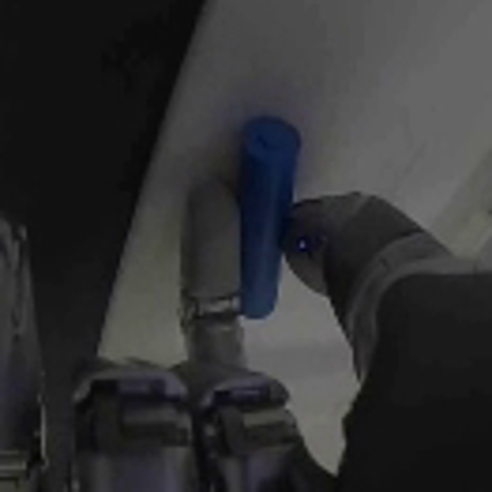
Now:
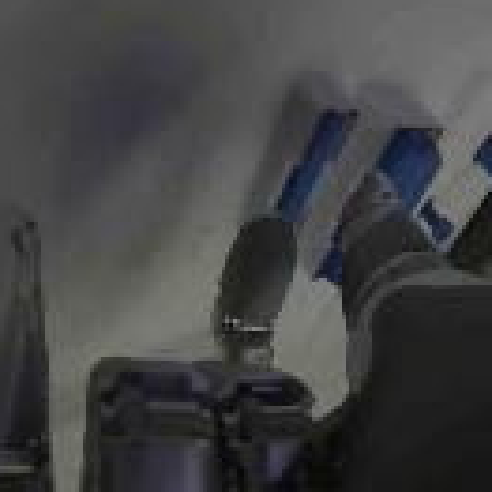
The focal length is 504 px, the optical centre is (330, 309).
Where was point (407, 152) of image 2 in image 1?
out of view
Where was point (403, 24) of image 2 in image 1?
out of view
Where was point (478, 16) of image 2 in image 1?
out of view
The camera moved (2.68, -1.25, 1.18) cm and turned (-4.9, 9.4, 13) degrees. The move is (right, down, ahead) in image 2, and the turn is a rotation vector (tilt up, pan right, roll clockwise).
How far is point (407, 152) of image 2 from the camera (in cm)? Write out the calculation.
Match in image 1: out of view, so can't triangulate
Depth by eye ≈ 18.9 cm
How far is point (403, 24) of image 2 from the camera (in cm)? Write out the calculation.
Match in image 1: out of view, so can't triangulate
Depth by eye ≈ 18.6 cm
